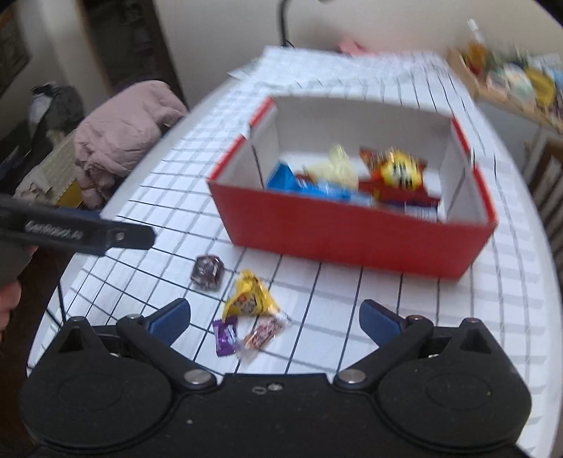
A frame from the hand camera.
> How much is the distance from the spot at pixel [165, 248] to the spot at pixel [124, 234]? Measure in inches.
7.2
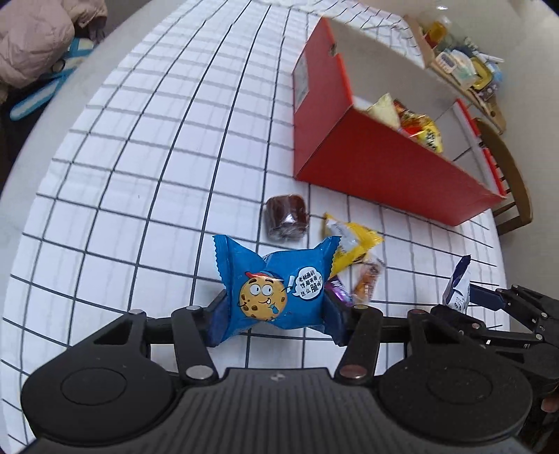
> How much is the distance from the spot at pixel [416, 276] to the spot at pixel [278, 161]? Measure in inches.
8.1
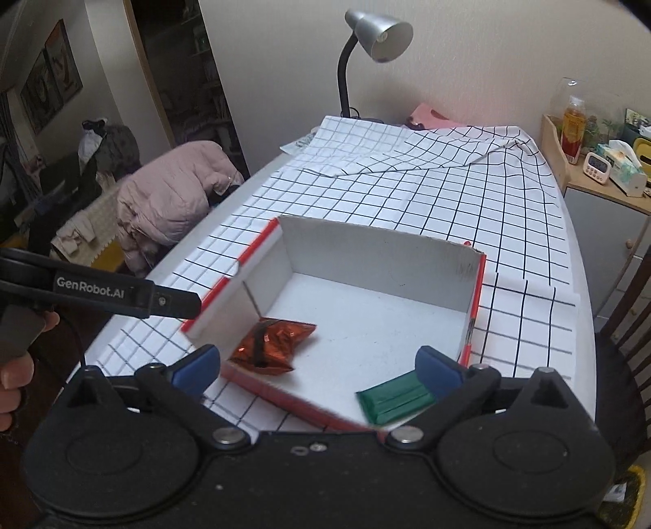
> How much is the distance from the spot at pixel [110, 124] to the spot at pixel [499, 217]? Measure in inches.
90.6
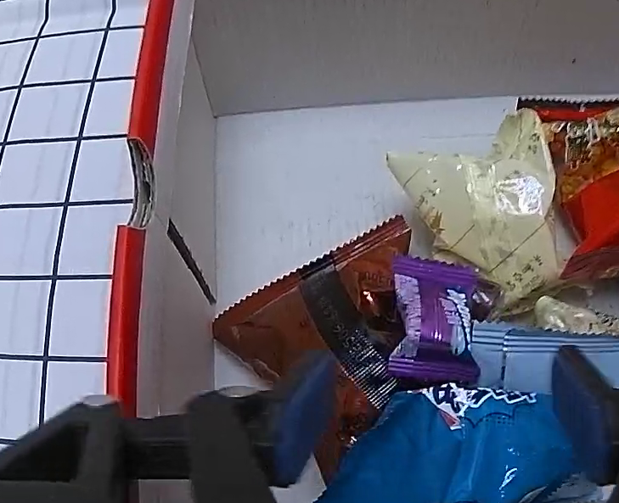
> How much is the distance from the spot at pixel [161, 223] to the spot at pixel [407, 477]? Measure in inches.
4.0
